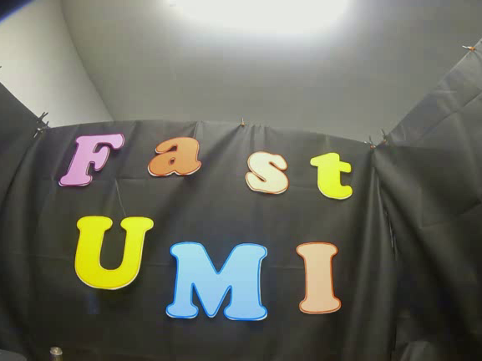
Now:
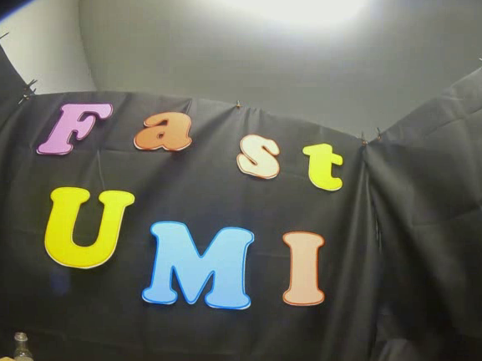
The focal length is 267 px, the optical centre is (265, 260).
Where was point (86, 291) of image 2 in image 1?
[115, 309]
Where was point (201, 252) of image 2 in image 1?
[218, 269]
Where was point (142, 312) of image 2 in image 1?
[167, 326]
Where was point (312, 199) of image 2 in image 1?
[323, 209]
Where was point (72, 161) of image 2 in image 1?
[93, 191]
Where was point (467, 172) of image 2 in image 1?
[467, 167]
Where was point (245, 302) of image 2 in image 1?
[262, 313]
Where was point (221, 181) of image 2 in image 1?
[233, 200]
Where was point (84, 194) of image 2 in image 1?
[107, 221]
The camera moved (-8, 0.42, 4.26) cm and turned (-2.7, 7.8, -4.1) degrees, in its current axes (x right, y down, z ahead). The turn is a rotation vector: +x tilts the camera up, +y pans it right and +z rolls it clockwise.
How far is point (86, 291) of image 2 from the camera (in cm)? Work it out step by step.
Match in image 1: (115, 309)
Lens distortion: too large to triangulate
Depth ≈ 73.8 cm
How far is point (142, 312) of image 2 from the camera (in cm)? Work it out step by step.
Match in image 1: (167, 326)
Lens distortion: too large to triangulate
Depth ≈ 78.9 cm
